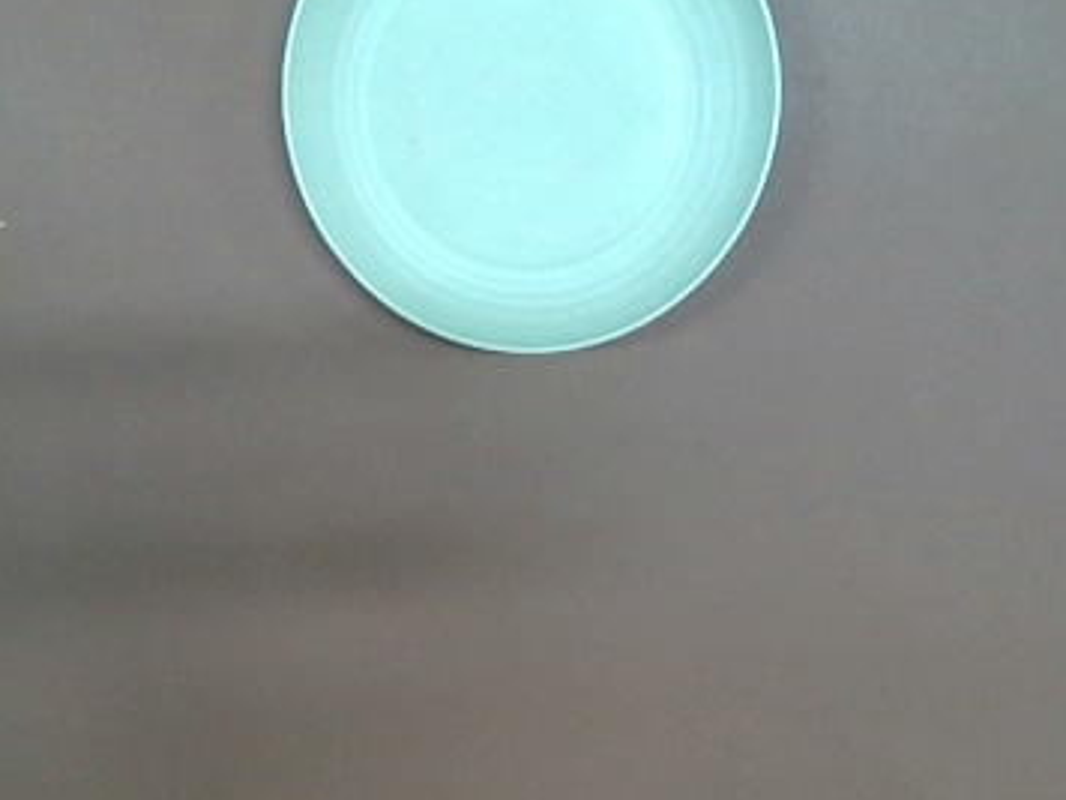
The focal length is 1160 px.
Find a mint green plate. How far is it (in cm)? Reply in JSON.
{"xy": [531, 73], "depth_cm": 52.8}
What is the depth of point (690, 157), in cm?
53.2
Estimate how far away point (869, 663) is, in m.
0.60
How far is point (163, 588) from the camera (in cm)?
59.9
